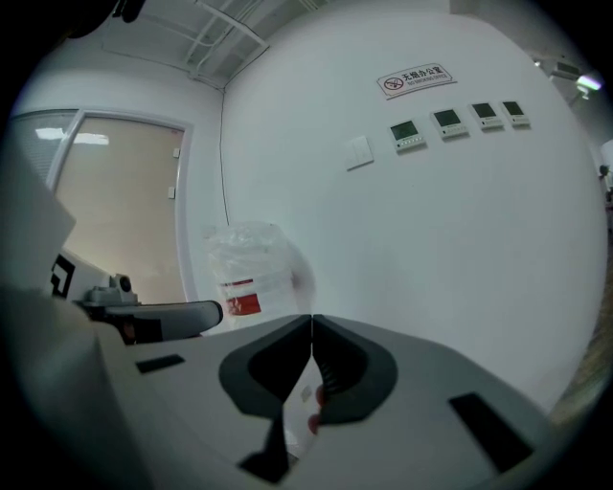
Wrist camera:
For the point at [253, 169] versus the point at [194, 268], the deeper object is the point at [194, 268].
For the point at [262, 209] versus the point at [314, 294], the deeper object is the point at [262, 209].
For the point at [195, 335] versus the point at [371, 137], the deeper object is the point at [371, 137].
